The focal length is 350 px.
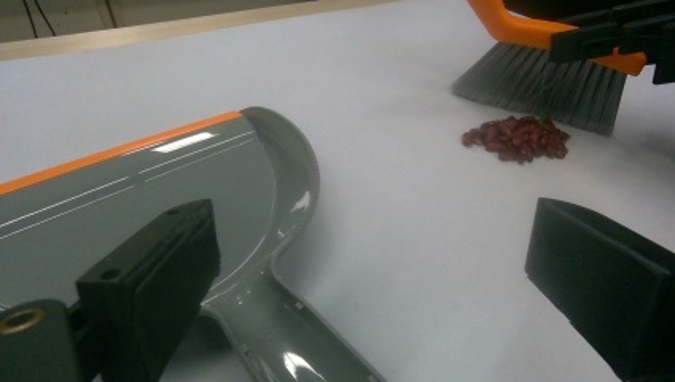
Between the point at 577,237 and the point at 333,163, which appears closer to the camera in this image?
the point at 577,237

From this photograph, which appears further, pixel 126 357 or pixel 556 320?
pixel 556 320

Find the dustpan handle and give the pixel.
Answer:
(279,343)

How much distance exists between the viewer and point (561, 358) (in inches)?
6.14

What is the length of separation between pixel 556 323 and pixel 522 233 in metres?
0.058

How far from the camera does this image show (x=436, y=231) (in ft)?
0.664

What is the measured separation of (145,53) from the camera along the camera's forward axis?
0.319 meters

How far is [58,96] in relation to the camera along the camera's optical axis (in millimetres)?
255

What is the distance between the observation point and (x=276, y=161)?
224 millimetres

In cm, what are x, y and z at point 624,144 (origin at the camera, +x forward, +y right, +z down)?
(30.1, 25.2, -4.2)

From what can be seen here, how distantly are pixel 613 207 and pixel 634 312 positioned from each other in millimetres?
223

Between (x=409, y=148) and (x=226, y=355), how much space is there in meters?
0.183

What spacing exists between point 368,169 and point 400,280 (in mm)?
86

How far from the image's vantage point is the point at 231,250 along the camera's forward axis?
175mm

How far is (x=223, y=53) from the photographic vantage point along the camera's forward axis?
0.337 metres

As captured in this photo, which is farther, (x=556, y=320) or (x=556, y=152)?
(x=556, y=152)

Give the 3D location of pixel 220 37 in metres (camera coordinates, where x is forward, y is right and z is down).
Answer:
(0.362, -0.124, -0.162)

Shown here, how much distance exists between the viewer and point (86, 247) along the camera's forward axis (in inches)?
6.56
